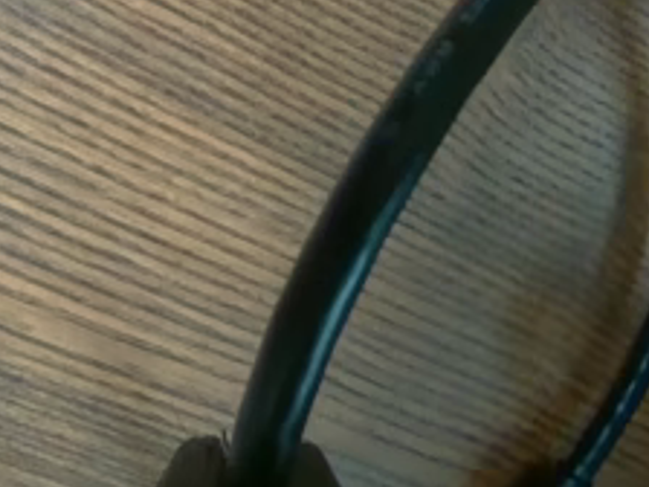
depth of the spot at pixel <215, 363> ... 160 mm
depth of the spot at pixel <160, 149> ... 144 mm
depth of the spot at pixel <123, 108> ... 140 mm
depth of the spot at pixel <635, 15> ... 156 mm
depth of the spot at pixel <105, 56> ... 137 mm
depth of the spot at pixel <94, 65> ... 137 mm
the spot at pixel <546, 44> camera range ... 154 mm
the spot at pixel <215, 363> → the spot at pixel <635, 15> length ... 90 mm
